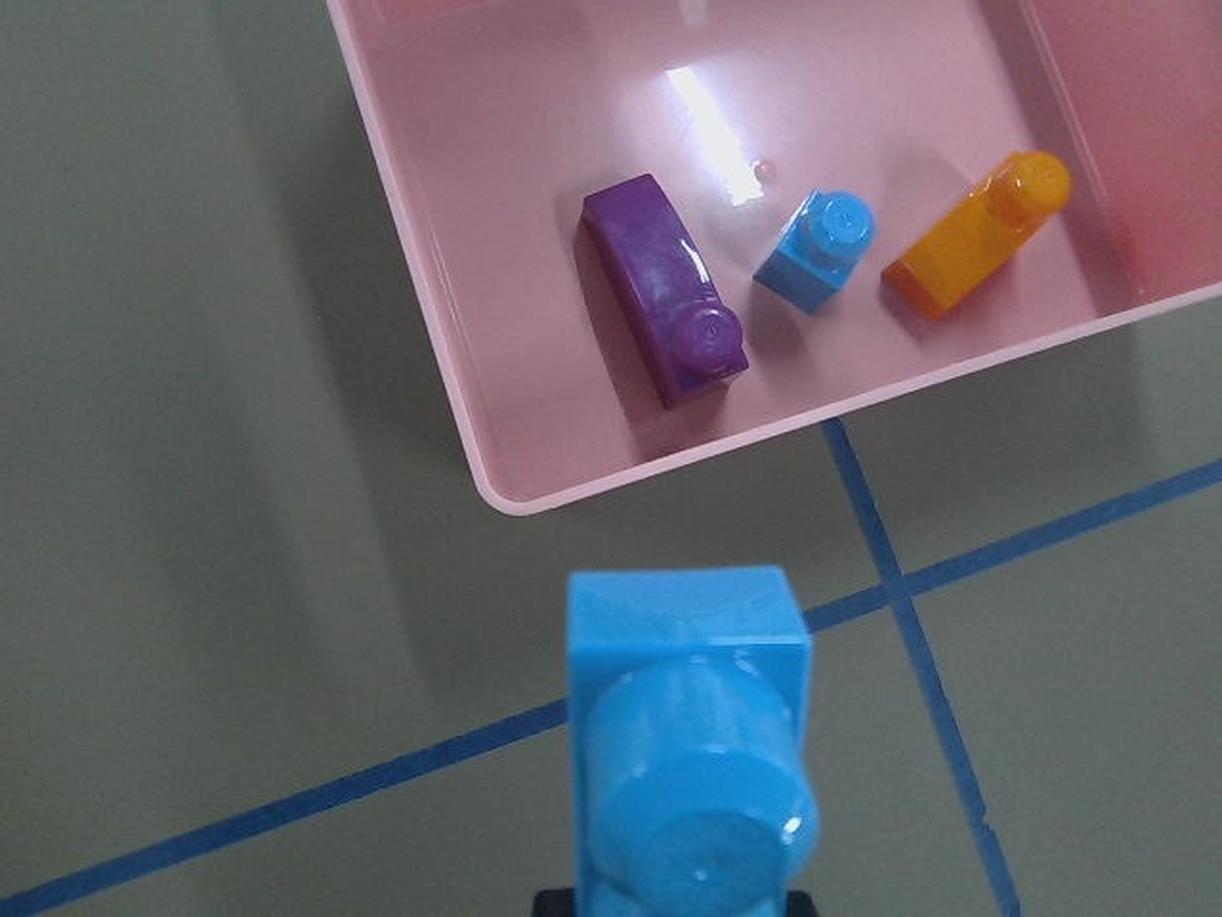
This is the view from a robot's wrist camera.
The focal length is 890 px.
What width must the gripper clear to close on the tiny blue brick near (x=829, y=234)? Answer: 3 cm
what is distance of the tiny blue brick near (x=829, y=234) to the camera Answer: 34 cm
